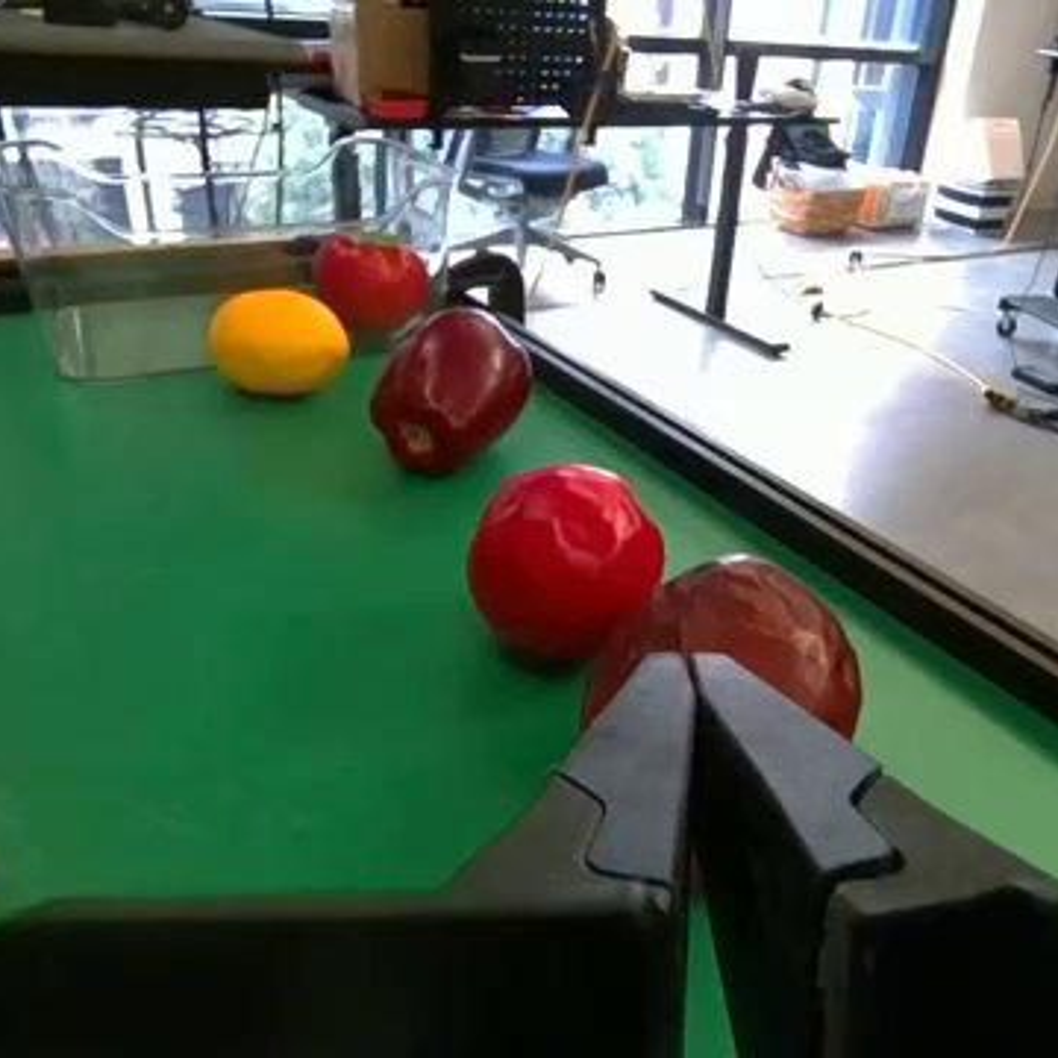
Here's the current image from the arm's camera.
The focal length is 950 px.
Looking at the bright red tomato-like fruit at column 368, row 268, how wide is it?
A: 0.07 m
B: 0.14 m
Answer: A
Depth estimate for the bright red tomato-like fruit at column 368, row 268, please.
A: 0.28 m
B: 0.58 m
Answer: B
